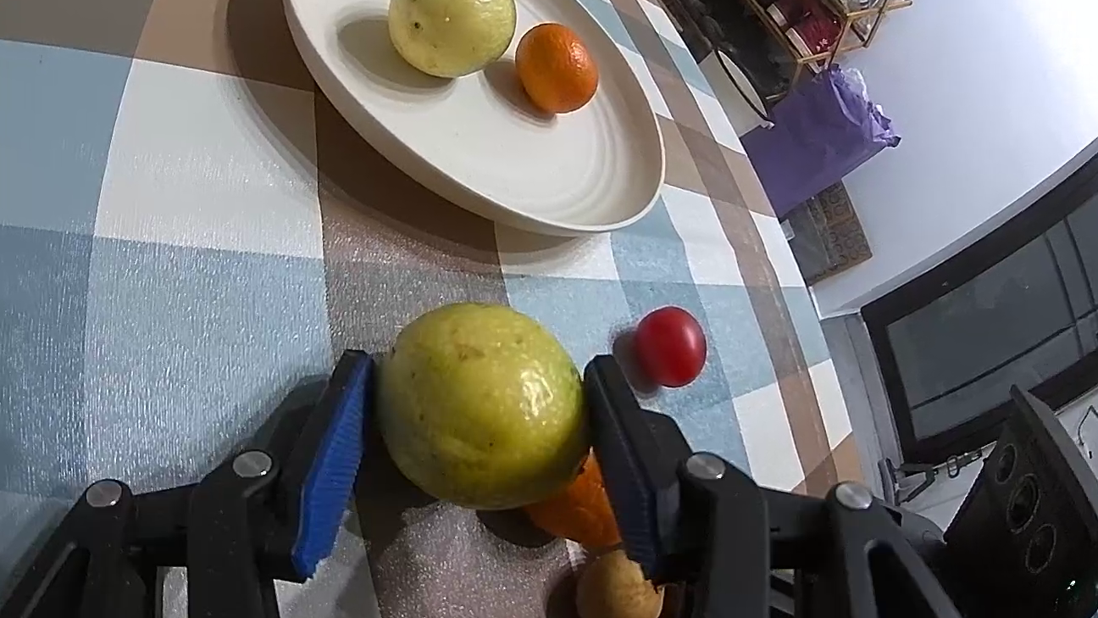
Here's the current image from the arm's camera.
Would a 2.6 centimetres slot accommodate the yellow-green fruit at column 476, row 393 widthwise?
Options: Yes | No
No
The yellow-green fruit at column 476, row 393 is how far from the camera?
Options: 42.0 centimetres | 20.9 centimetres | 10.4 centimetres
10.4 centimetres
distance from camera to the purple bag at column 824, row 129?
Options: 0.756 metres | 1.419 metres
1.419 metres
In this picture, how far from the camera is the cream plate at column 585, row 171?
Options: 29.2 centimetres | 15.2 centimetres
29.2 centimetres
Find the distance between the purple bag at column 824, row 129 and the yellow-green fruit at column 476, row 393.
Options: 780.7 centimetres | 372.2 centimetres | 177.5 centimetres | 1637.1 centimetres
177.5 centimetres
